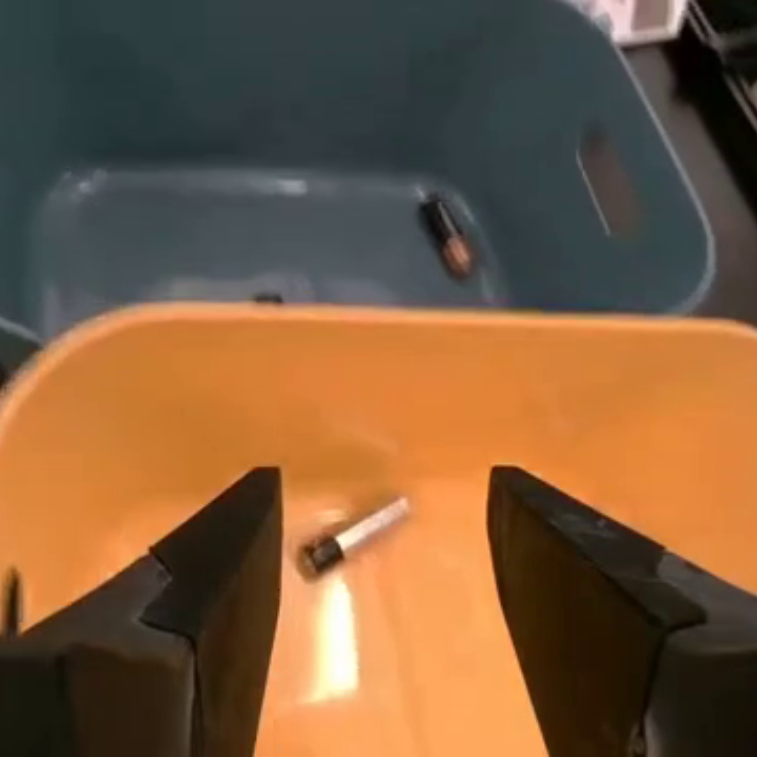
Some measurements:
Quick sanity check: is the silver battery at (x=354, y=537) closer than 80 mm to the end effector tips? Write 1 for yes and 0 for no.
0
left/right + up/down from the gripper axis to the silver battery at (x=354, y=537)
8 mm right; 104 mm down
